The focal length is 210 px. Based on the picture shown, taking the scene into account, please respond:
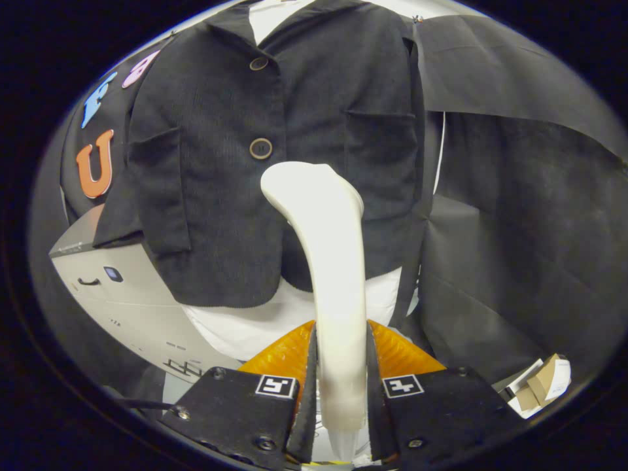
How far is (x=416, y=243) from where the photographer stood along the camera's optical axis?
2.721 feet

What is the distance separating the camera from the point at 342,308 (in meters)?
0.119

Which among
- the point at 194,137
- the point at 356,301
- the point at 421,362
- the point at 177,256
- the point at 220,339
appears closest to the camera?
the point at 421,362

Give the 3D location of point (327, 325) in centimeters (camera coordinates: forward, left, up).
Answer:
(11.6, -0.6, -6.2)

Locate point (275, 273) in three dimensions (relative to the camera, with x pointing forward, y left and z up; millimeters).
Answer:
(230, 44, -48)

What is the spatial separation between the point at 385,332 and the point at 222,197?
0.636ft

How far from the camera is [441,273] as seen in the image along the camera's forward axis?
0.784m

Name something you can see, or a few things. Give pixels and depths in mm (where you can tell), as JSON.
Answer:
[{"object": "white shirt", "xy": [260, 320], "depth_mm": 261}, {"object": "dark button-front jacket", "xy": [208, 163], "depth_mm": 177}, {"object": "grey box-like appliance", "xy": [116, 295]}, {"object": "white garment steamer", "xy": [329, 261], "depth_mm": 131}, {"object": "chest pocket", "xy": [381, 154], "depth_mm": 205}]

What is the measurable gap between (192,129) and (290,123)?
0.103m

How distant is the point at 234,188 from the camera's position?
19.3 centimetres

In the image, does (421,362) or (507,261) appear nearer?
(421,362)

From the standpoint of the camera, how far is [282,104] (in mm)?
169

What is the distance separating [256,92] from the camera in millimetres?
156

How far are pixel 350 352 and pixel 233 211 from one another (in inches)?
6.93

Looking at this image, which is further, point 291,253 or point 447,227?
point 447,227

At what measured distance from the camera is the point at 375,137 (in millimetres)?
194

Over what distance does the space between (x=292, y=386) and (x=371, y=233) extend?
0.686 ft

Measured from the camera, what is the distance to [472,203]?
0.601 metres
